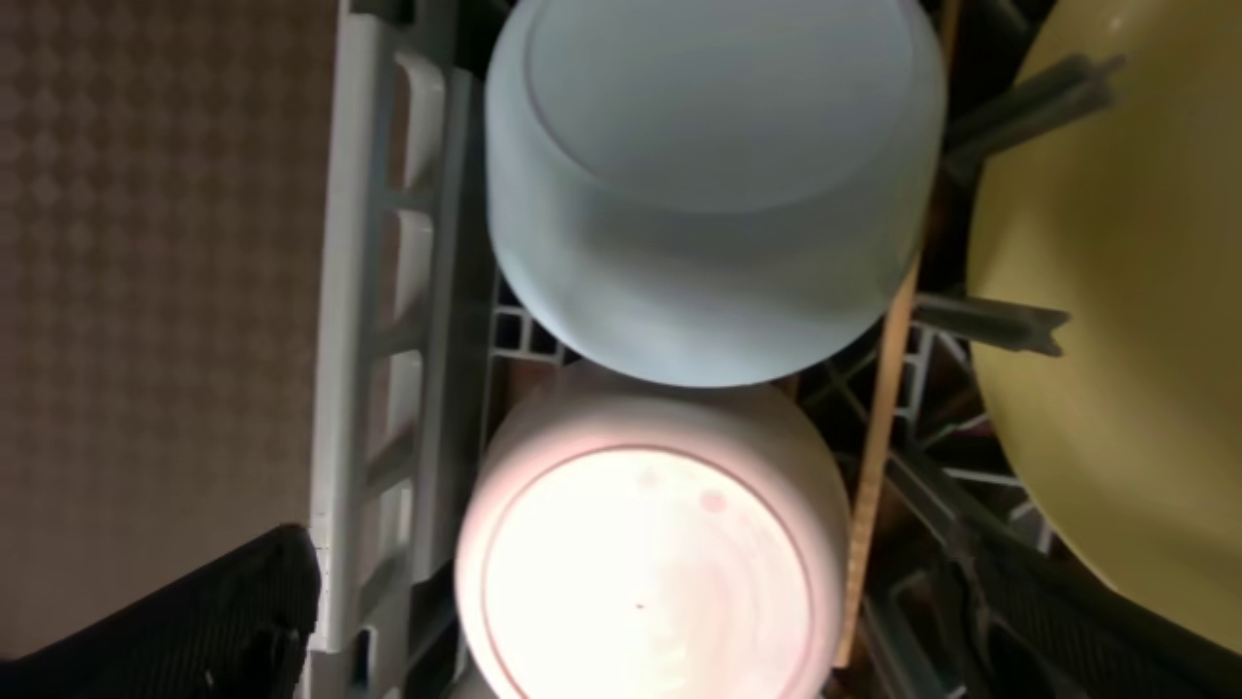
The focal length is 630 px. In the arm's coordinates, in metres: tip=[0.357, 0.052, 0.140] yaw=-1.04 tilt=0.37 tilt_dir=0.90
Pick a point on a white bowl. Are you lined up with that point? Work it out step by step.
White bowl: pixel (653, 544)
Going straight down, the gripper lands at: (647, 476)
Offset right in the image ≈ 0.001 m
Offset up in the image ≈ -0.017 m
Image right, in the arm's axes = (cos(yaw), sin(yaw)) = (cos(-1.04), sin(-1.04)) = (0.506, -0.862)
Image up, in the arm's axes = (-sin(yaw), cos(yaw)) = (0.862, 0.506)
Move = offset right × image right + offset up × image up = 0.001 × (0.506, -0.862) + (-0.017) × (0.862, 0.506) = (-0.014, -0.009) m
Goal = tip + move = (0.357, 0.052) + (-0.014, -0.009) = (0.343, 0.043) m
Distance to move = √((-0.014)² + (-0.009)²) = 0.017 m
Lined up (within 0.02 m)? 0.017 < 0.02, so yes
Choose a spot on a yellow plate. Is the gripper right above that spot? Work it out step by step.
Yellow plate: pixel (1107, 241)
Going straight down, the gripper lands at: (647, 476)
Offset right in the image ≈ 0.124 m
Offset up in the image ≈ 0.059 m
Image right, in the arm's axes = (cos(yaw), sin(yaw)) = (cos(-1.04), sin(-1.04)) = (0.506, -0.862)
Image up, in the arm's axes = (-sin(yaw), cos(yaw)) = (0.862, 0.506)
Move = offset right × image right + offset up × image up = 0.124 × (0.506, -0.862) + 0.059 × (0.862, 0.506) = (0.114, -0.077) m
Goal = tip + move = (0.357, 0.052) + (0.114, -0.077) = (0.471, -0.025) m
Distance to move = √(0.114² + (-0.077)²) = 0.138 m
Lined up (within 0.02 m)? 0.138 ≥ 0.02, so no
